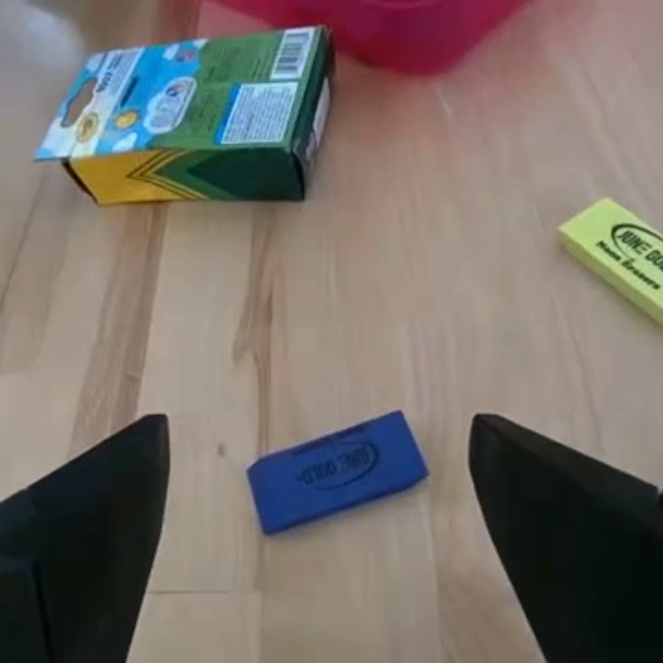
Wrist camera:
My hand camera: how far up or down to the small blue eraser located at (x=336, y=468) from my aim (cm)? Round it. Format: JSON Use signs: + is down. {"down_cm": 4}
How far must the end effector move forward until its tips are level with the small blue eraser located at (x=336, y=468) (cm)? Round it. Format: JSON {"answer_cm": 5}
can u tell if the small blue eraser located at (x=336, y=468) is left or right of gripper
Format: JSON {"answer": "right"}
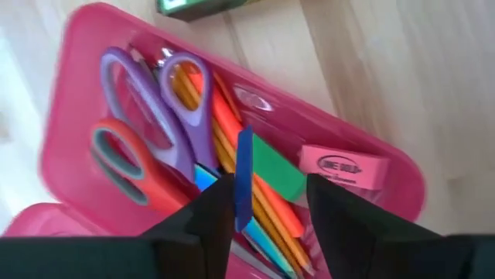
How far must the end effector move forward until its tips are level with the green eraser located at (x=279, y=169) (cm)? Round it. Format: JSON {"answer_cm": 4}
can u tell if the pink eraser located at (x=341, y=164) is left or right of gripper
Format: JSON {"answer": "right"}
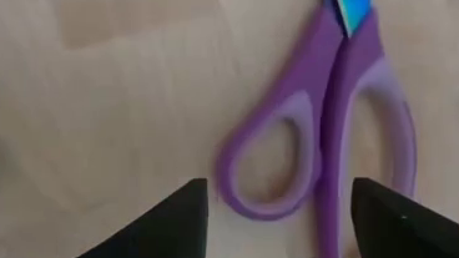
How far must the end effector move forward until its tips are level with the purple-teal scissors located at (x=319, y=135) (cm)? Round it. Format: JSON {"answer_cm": 3}
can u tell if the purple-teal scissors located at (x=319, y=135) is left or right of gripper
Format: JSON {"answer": "right"}
